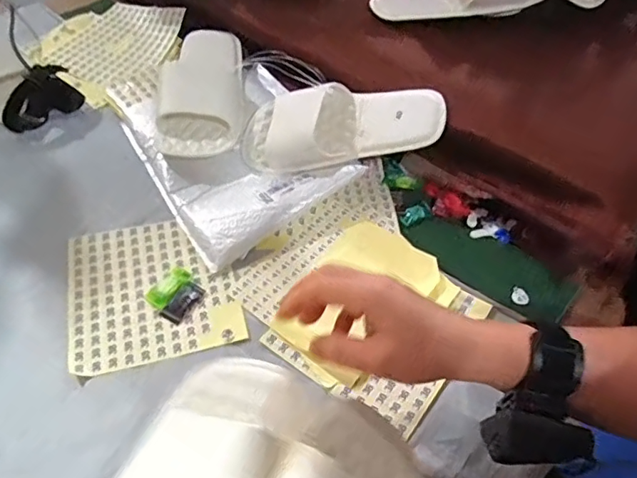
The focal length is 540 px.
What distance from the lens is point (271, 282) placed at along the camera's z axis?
21.38 inches

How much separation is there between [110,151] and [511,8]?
1.761 feet

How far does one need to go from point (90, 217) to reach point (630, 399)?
53.1 centimetres

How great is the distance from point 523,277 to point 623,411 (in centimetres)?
20.5

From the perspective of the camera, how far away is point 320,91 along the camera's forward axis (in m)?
0.599

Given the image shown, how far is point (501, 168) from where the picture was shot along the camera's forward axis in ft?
1.855

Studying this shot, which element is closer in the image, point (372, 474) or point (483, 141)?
point (372, 474)

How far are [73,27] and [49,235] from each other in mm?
429

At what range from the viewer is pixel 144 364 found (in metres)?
0.483

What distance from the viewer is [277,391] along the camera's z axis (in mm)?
406

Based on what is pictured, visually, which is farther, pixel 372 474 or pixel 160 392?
pixel 160 392

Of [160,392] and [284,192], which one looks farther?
[284,192]

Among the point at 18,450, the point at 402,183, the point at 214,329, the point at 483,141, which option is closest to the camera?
the point at 18,450

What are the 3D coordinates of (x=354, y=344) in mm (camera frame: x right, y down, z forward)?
(25, 72, 364)

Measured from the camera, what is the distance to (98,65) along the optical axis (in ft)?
2.536

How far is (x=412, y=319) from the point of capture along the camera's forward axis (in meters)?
0.358

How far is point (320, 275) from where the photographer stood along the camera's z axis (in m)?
0.386

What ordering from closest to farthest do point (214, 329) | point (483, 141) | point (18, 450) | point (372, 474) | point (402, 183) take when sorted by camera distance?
point (372, 474) → point (18, 450) → point (214, 329) → point (483, 141) → point (402, 183)

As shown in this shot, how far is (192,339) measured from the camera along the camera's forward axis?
19.65 inches

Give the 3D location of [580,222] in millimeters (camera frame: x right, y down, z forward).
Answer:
(256, -16, 521)

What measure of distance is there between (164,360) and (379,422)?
0.205m

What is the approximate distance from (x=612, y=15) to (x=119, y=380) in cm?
74.6

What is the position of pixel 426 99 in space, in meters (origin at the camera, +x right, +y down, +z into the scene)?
(0.119, -0.153, 0.589)
